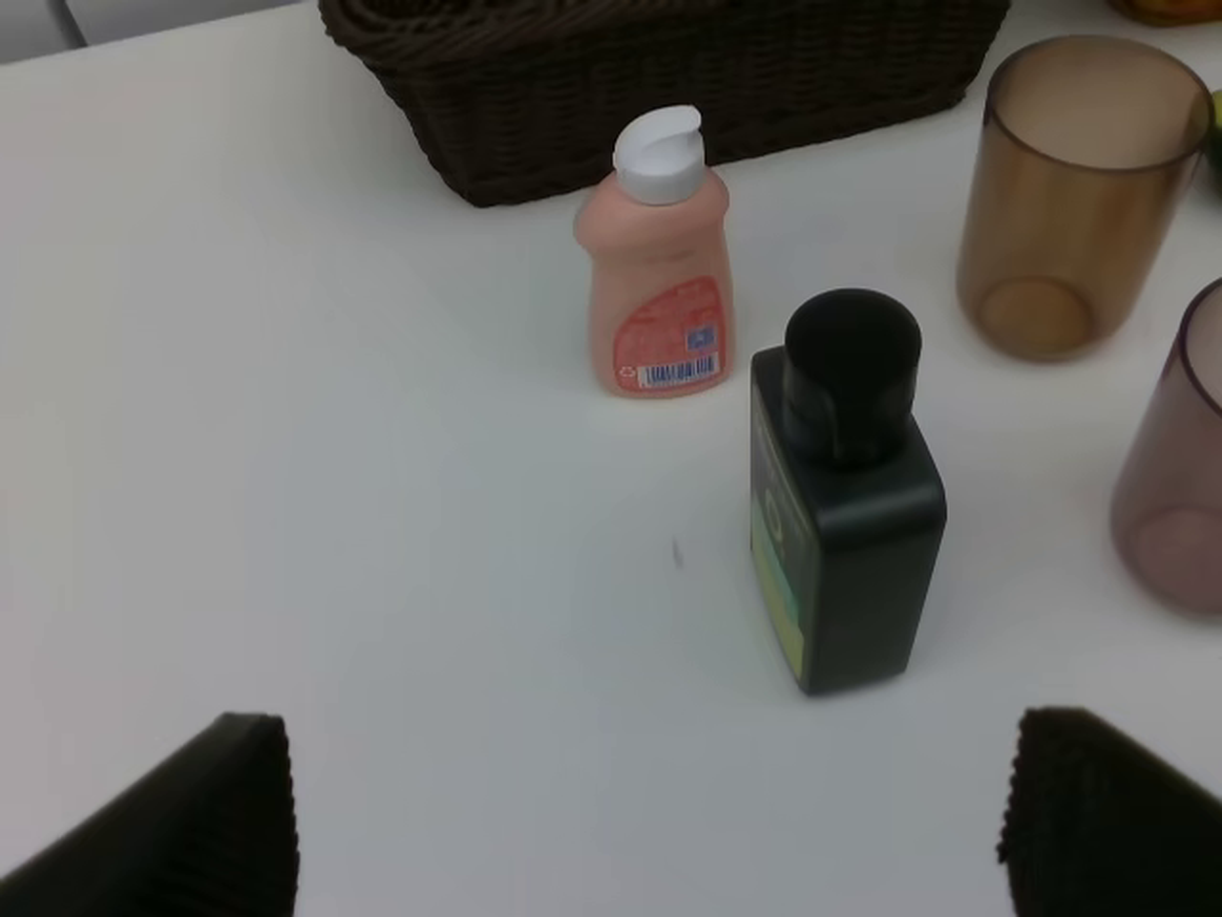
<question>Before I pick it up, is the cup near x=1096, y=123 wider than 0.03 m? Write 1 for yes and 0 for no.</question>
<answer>1</answer>
